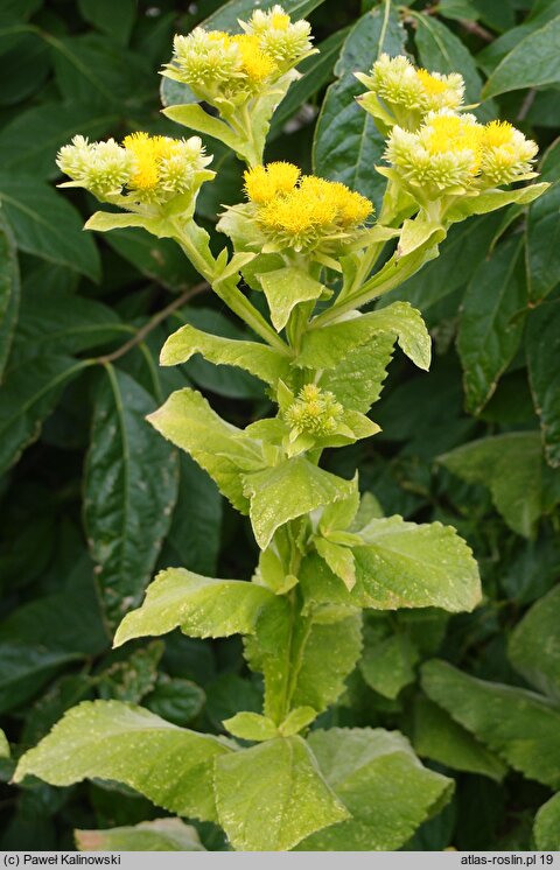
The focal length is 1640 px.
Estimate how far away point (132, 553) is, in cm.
65.0
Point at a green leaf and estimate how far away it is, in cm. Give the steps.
Pixel: (126, 491)
Edges: (114, 624), (126, 374)
Span in pixels = √((126 − 114)² + (624 − 374)²) = 250 px
Physical span ≈ 10.0 cm
Depth = focal length × physical span / span in pixels = 1640 × 10.0 / 250 = 65.6 cm
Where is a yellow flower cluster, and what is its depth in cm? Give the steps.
Pixel: (137, 167)
Edges: (57, 163), (212, 173)
Span in pixels = √((212 − 57)² + (173 − 163)²) = 155 px
Physical span ≈ 4.0 cm
Depth = focal length × physical span / span in pixels = 1640 × 4.0 / 155 = 42.3 cm
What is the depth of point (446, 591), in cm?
47.1
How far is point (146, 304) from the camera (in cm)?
76.5
